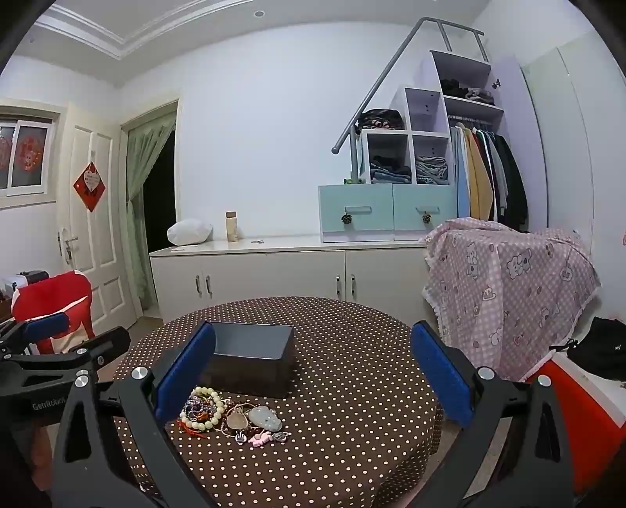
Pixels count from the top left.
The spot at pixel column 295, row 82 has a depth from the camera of 137cm.
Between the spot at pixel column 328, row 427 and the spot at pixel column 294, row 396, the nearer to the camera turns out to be the spot at pixel column 328, row 427.
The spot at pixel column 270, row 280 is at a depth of 117cm.
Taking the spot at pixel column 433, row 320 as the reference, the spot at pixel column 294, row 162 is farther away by 37cm.
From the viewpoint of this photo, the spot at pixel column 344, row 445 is 20cm away.
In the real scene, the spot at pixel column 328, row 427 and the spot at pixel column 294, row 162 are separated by 150cm, point to point.
